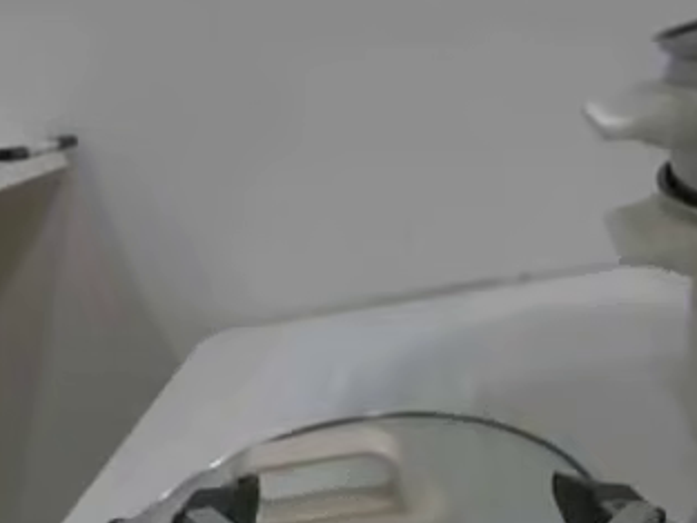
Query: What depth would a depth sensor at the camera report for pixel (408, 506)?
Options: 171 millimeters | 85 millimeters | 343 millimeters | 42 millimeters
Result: 343 millimeters
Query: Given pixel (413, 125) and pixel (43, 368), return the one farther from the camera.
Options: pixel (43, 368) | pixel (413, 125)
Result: pixel (43, 368)
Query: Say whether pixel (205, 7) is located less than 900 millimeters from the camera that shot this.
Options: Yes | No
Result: Yes
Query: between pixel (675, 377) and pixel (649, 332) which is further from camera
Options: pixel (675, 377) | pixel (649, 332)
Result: pixel (649, 332)
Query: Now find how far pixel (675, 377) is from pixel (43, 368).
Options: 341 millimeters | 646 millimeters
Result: 646 millimeters
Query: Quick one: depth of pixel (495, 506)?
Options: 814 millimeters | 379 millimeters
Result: 379 millimeters
